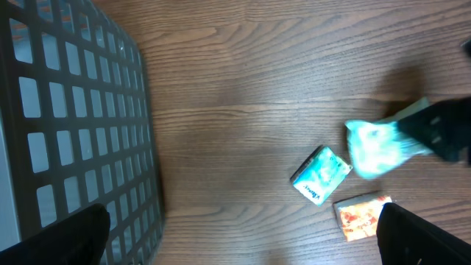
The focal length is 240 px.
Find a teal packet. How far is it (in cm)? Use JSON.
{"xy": [324, 169], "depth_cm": 33.8}
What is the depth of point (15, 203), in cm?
12.9
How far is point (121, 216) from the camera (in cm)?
9.1
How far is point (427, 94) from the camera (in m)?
0.342
